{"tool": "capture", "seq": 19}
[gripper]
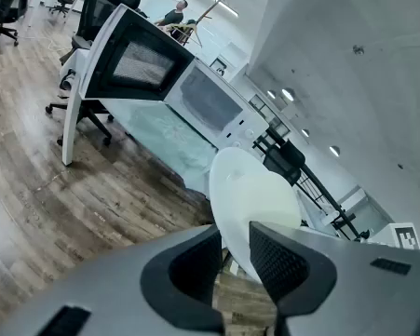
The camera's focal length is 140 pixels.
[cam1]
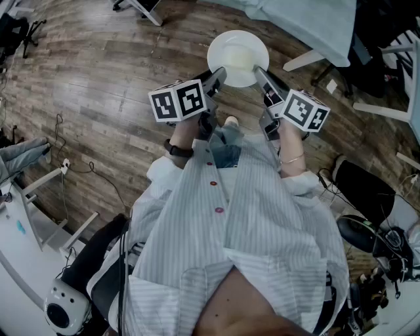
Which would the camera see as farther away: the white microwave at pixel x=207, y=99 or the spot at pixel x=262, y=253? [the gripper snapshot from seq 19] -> The white microwave at pixel x=207, y=99
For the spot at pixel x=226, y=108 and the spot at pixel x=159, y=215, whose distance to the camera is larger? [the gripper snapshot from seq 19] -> The spot at pixel x=159, y=215
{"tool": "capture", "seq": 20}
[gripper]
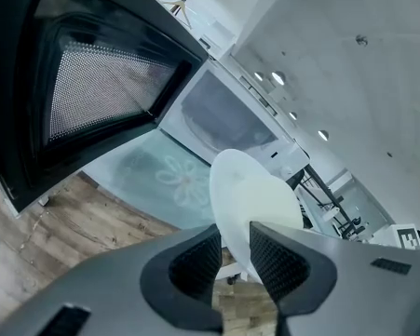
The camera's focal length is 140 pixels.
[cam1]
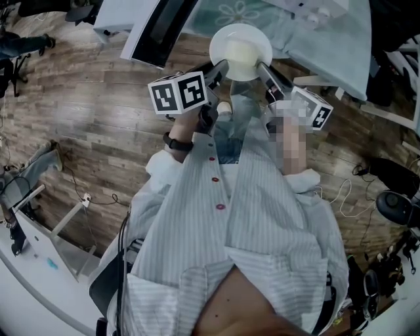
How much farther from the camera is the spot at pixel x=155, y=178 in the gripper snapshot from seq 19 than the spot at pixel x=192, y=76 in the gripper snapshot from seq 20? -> 38.0 inches
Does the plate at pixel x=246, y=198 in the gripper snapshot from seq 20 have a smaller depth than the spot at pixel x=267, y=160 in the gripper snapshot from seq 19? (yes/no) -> Yes
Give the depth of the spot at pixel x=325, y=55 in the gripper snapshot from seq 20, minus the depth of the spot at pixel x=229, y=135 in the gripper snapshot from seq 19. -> 48.8 inches
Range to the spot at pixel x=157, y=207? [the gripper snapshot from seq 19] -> 42.8 inches
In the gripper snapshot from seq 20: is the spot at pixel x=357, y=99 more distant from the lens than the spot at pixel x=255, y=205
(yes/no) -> Yes
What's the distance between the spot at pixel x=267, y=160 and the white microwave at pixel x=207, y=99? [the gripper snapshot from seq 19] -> 35.0 inches
